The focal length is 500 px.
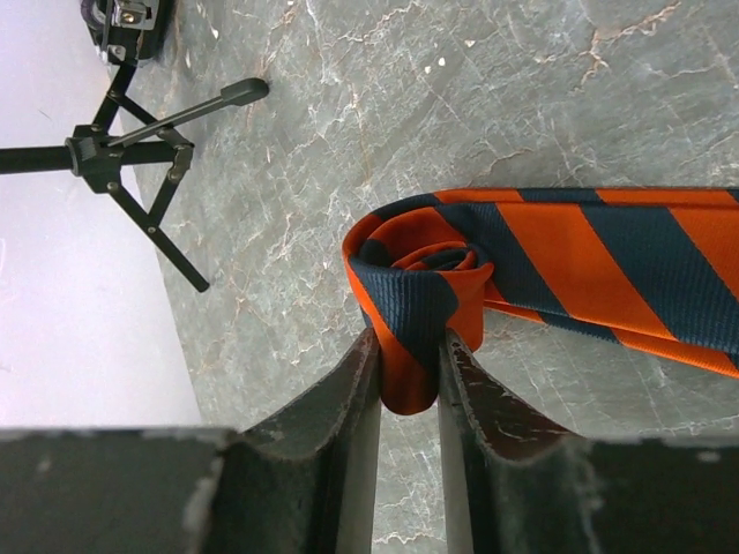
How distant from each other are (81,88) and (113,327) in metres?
0.242

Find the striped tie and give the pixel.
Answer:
[659, 264]

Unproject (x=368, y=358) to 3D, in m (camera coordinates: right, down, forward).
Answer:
(0.000, 0.019, 0.117)

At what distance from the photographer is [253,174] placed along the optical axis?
0.984ft

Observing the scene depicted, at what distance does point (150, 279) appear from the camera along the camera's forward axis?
548 millimetres

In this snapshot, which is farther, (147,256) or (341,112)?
(147,256)

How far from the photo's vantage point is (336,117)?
22.5cm

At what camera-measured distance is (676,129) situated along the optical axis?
0.118 metres

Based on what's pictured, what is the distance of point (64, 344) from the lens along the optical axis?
0.502m

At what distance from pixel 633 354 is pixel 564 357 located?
0.077ft

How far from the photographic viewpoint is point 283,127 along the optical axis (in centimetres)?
26.2

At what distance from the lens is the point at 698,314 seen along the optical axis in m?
0.113

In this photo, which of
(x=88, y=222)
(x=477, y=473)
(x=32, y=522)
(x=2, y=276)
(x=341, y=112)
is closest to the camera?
(x=32, y=522)

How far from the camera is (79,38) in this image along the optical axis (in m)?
0.530

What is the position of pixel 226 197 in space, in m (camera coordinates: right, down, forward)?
(-0.092, -0.052, 0.336)

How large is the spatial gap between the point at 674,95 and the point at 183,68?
0.318 meters

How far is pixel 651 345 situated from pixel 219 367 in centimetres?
35.7

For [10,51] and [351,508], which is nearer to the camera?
[351,508]
